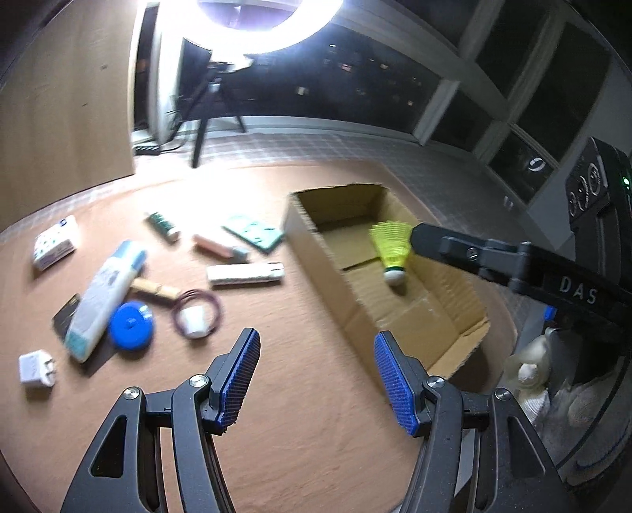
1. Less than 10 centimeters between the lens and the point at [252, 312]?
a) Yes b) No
b)
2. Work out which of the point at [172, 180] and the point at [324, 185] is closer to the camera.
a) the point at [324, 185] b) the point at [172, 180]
b)
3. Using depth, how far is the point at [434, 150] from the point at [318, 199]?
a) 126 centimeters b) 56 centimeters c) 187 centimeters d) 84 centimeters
d)
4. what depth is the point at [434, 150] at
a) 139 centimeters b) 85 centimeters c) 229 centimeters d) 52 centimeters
b)
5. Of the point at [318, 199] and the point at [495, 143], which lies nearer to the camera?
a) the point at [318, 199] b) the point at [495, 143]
a)
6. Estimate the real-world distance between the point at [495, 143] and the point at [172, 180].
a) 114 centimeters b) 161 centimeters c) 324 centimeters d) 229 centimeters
b)
